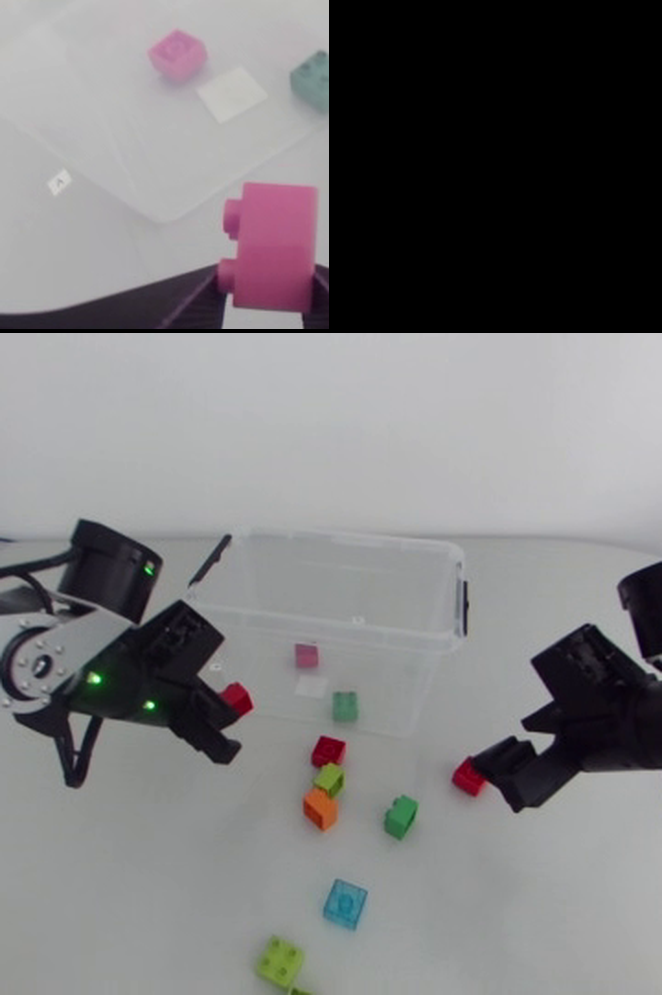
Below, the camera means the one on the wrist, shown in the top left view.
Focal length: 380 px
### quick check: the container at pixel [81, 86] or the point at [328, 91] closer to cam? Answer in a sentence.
From the camera's viewpoint, the closer of the container at pixel [81, 86] and the point at [328, 91] is the container at pixel [81, 86].

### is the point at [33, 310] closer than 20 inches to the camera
Yes.

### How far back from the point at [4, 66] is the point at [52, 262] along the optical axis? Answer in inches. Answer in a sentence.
Depth-wise, the point at [52, 262] exceeds the point at [4, 66] by 6.0 inches.

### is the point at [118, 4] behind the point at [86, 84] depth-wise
No.

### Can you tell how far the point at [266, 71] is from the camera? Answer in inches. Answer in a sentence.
In camera coordinates, the point at [266, 71] has a depth of 6.0 inches.

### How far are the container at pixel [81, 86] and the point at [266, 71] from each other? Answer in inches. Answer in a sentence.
The estimated distance from the point at [266, 71] to the container at pixel [81, 86] is 3.2 inches.

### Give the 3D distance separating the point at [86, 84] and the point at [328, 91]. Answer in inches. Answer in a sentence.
A string stretched from the point at [86, 84] to the point at [328, 91] would measure 5.4 inches.

